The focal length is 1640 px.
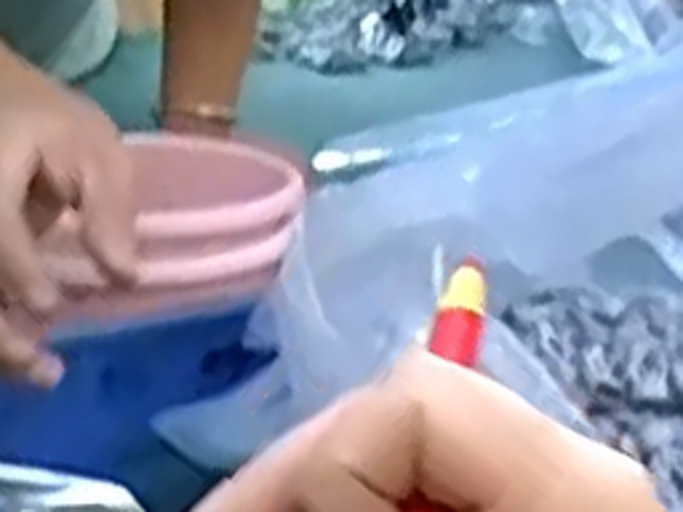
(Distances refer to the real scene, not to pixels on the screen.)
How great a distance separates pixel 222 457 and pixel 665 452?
7.22 inches

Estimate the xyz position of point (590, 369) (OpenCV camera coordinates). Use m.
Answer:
(0.099, 0.045, 0.649)

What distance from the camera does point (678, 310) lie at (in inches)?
26.28

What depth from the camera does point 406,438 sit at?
0.269 m

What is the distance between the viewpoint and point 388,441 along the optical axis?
0.269 m

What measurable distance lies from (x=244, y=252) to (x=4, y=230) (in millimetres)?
243

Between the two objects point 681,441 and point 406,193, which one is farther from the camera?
point 681,441

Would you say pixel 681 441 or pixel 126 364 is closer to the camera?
pixel 681 441

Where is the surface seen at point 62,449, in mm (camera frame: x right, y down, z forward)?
(-125, 87, 743)

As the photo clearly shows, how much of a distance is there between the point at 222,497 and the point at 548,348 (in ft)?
1.268

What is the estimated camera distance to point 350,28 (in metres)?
1.500

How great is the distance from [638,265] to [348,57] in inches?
31.76

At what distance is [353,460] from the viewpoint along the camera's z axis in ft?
0.889

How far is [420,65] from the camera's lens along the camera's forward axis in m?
1.458

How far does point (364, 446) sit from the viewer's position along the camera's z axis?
27.0cm

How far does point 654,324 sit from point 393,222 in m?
0.171

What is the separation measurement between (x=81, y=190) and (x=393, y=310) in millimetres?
109

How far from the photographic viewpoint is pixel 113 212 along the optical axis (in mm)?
535

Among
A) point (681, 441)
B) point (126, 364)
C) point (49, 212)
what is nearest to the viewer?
point (49, 212)

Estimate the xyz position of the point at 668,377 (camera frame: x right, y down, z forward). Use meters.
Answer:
(0.126, 0.047, 0.628)

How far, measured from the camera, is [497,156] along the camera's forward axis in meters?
0.554

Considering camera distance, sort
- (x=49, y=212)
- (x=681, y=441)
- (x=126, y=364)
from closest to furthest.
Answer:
1. (x=49, y=212)
2. (x=681, y=441)
3. (x=126, y=364)
